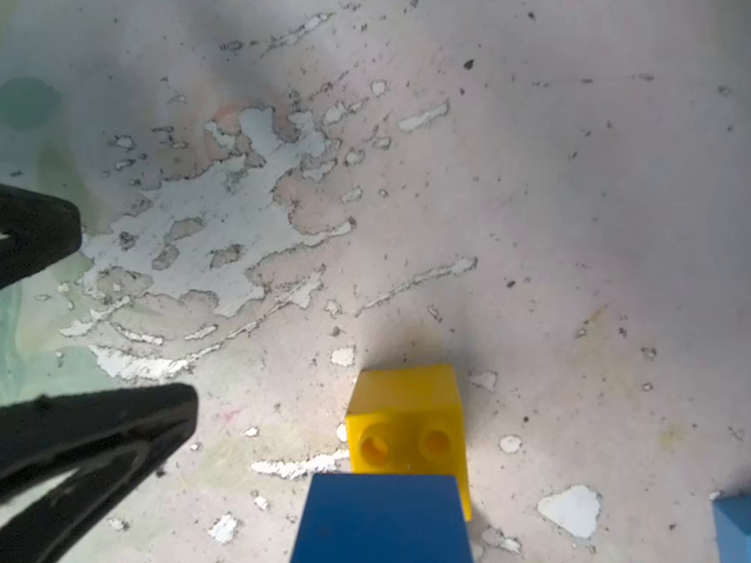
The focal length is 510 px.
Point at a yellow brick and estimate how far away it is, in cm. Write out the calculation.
Position in the image: (407, 414)
Edges: (350, 450), (464, 441)
Size in pixels = √((464 − 350)² + (450 − 441)²) = 114 px
Real size ≈ 3.1 cm
Depth = focal length × real size / size in pixels = 510 × 3.1 / 114 = 13.9 cm
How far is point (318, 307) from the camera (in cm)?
17.2
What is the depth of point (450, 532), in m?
0.091
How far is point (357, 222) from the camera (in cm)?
16.6
